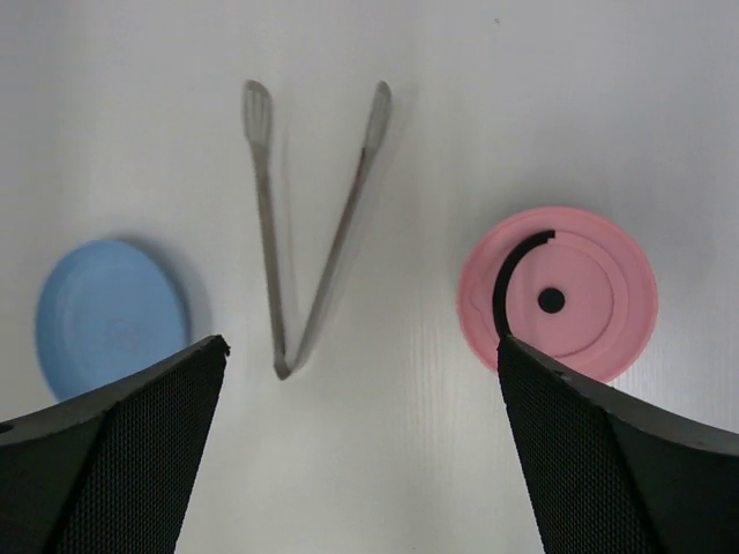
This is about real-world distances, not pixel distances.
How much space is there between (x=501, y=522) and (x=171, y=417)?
1.156 ft

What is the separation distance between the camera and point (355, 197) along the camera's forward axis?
1.342ft

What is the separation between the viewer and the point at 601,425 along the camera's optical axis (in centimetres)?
8.5

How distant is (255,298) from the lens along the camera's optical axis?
0.441 m

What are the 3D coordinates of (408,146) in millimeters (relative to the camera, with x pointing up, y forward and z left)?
(118, 394, -34)

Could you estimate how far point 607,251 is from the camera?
284 mm

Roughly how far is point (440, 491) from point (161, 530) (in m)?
0.330

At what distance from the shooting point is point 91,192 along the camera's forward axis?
0.501 m

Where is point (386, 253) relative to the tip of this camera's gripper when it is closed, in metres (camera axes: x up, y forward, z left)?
(0.045, 0.253, -0.019)

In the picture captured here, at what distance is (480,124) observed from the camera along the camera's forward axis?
1.234 feet

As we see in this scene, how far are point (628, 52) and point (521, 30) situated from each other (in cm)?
8.4

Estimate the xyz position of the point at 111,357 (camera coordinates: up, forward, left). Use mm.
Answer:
(-83, 488, 281)

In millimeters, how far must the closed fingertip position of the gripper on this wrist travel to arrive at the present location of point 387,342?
256

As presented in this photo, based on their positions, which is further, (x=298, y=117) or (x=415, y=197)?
(x=298, y=117)

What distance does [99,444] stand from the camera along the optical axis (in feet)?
0.265

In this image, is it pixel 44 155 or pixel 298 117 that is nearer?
pixel 298 117

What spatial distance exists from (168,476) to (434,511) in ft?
1.114

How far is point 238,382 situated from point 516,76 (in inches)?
14.77

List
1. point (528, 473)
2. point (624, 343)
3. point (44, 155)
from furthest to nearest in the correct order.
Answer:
point (44, 155)
point (624, 343)
point (528, 473)

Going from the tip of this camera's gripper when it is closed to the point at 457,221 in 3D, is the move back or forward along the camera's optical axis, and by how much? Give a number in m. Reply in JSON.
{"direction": "forward", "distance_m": 0.234}

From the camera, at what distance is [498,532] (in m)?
0.376

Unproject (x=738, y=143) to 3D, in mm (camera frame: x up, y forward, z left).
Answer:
(99, 324, -267)

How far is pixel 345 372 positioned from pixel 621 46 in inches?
13.71

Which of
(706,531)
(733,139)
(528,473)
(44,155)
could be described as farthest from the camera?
(44,155)

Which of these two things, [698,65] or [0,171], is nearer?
[698,65]

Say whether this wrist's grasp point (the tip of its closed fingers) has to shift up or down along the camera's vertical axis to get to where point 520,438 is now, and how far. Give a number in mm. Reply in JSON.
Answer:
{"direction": "down", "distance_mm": 25}

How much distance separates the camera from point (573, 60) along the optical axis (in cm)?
35.5
